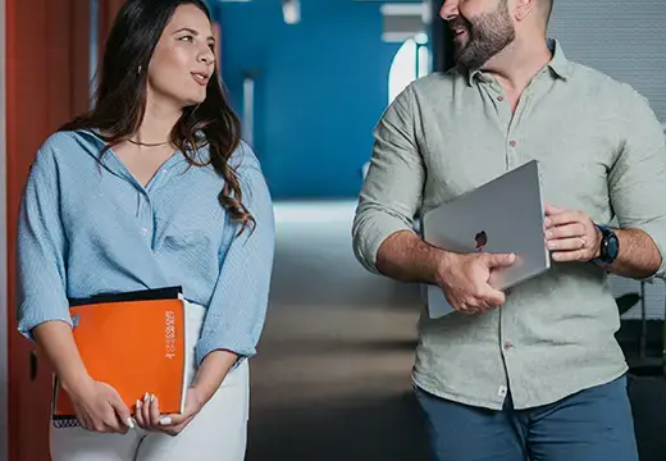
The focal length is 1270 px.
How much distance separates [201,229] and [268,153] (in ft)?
60.2

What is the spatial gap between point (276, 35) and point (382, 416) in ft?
51.8

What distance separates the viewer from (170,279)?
2114mm

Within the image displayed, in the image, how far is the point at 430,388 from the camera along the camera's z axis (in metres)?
2.26

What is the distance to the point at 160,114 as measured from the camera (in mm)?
2263

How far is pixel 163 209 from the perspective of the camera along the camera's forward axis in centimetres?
215

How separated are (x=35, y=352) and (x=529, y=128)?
2.31 meters

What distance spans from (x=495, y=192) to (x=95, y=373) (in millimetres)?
709

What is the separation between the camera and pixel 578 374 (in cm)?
221

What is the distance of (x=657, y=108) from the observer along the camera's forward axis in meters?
3.70

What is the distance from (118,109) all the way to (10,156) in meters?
1.44

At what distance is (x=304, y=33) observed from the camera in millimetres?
20859

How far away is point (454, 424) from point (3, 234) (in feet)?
5.68

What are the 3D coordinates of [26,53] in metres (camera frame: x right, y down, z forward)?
(-0.90, -0.52, 3.75)

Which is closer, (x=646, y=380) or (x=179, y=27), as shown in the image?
(x=179, y=27)

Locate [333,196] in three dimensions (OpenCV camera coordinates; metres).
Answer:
(0.01, -0.56, 20.78)

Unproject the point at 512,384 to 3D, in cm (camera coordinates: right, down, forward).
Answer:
(31, 27, 219)

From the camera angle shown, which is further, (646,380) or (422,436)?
(422,436)

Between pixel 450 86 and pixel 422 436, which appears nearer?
pixel 450 86

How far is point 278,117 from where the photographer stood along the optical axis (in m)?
20.5

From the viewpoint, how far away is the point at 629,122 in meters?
2.23

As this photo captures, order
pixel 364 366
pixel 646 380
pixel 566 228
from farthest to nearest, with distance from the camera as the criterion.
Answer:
pixel 364 366 → pixel 646 380 → pixel 566 228

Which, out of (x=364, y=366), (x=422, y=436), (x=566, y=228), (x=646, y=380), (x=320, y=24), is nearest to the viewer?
(x=566, y=228)
